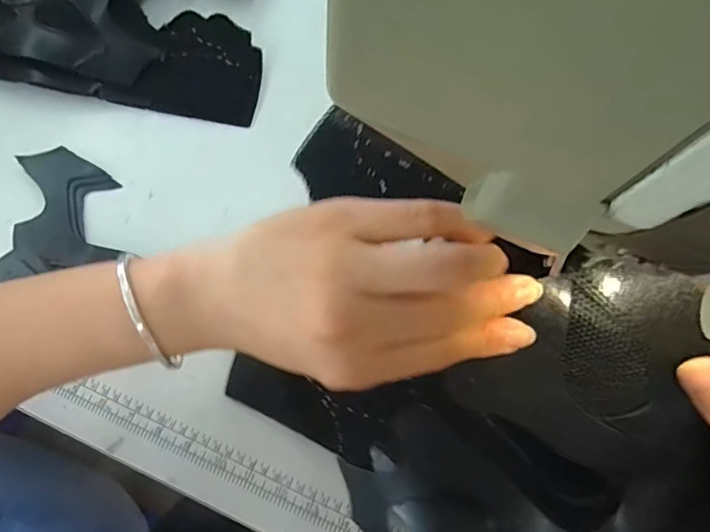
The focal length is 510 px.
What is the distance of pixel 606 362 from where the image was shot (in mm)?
252

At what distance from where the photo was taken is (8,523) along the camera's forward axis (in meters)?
0.507

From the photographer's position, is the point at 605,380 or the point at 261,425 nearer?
the point at 605,380

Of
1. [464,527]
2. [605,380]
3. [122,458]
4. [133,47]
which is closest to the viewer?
[605,380]

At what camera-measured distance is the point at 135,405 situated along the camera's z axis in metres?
0.383

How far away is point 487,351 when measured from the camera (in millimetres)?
230

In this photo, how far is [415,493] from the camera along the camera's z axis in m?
0.327

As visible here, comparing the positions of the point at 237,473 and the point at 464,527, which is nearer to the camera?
the point at 464,527

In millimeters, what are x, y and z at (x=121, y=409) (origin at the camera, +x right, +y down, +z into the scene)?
(-188, 117, 380)

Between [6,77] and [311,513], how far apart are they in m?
0.516

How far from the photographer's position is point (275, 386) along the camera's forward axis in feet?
1.271

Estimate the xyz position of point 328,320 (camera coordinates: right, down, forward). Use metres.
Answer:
(-0.011, 0.021, 0.191)

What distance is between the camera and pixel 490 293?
0.223m

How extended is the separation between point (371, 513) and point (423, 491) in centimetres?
4.9

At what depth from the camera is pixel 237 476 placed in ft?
1.217

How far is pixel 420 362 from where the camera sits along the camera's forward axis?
0.695ft

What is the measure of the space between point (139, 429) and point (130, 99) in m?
0.316

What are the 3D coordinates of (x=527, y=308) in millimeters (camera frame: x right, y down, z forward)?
(74, 20, 240)

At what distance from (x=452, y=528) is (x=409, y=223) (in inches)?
8.43

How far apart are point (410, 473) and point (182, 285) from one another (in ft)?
0.651

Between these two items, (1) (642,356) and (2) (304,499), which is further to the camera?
(2) (304,499)

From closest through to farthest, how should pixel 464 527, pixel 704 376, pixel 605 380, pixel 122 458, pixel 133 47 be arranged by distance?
1. pixel 704 376
2. pixel 605 380
3. pixel 464 527
4. pixel 122 458
5. pixel 133 47

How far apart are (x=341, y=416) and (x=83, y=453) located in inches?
37.22
